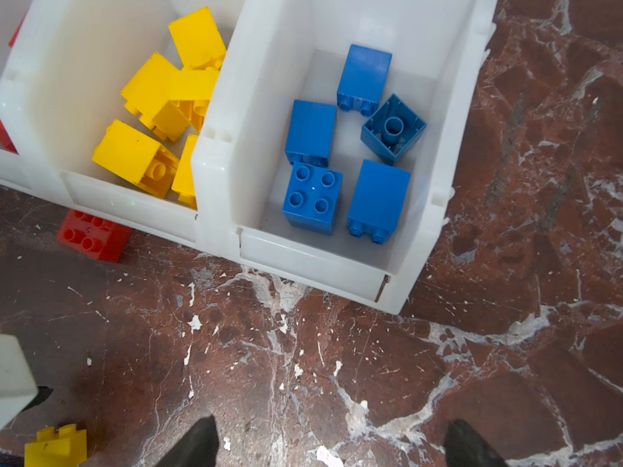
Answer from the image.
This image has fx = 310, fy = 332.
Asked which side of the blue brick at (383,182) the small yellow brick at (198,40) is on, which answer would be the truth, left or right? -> left
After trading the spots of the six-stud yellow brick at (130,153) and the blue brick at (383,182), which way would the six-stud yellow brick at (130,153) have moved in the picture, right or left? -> right
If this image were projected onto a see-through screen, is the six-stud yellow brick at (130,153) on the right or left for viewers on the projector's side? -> left
